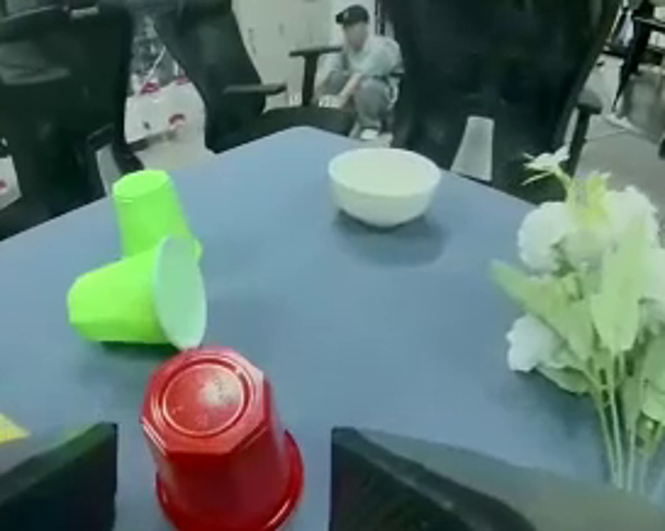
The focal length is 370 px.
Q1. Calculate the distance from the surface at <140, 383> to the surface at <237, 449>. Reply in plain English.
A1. Just about 127 millimeters.

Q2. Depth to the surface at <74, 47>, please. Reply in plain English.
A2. I'd estimate 616 millimeters.

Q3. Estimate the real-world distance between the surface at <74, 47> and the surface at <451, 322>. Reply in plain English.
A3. Roughly 916 millimeters in a straight line.

